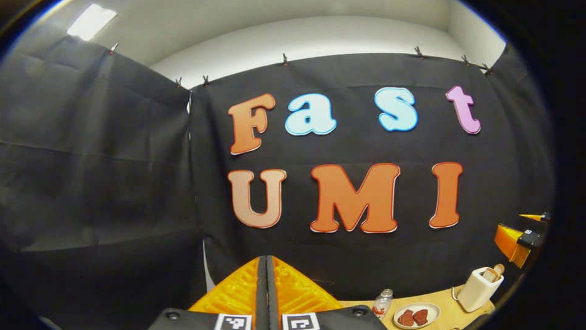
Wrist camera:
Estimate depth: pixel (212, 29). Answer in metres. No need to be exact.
Approx. 1.51 metres
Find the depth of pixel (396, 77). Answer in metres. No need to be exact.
Approx. 0.81 metres
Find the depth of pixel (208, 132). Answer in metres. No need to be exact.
Approx. 1.12 metres
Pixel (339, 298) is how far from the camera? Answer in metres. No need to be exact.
Approx. 0.67 metres
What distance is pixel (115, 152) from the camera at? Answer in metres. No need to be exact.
Approx. 0.57 metres
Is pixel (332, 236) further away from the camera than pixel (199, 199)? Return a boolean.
False
